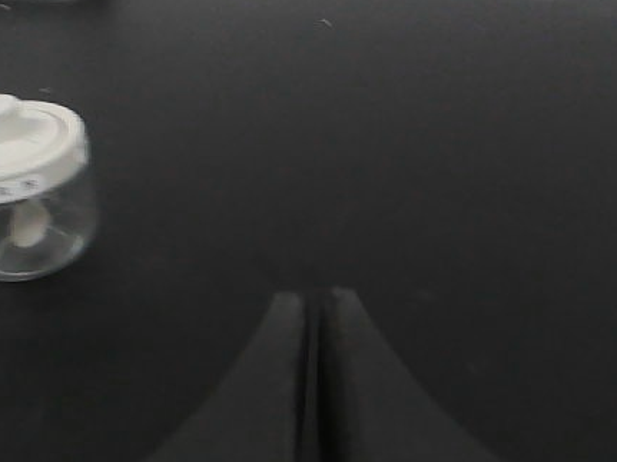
The surface at (132, 80): less than 0.45 m from camera?
no

Depth of the surface at (235, 376) from the viewer, in metres? Use a full sentence.
The camera sees the surface at (235, 376) at a depth of 0.088 m.

Could you estimate how far the surface at (221, 411) is from the camera, in metres? Use a full sentence.
Relative to the camera, the surface at (221, 411) sits at a depth of 0.082 m.

Find which of the surface at (490, 85) and the surface at (249, 331) lies farther from the camera. Use a full sentence.
Seen from the camera, of the surface at (490, 85) and the surface at (249, 331) the further one is the surface at (490, 85).

What depth would a depth sensor at the camera report for the surface at (168, 399), in metres? Use a full sentence.
Relative to the camera, the surface at (168, 399) sits at a depth of 0.346 m.

If I'm looking through this camera, how far away is the surface at (79, 332), in metres? Use a full sentence.
From the lens, the surface at (79, 332) is about 0.381 m away.

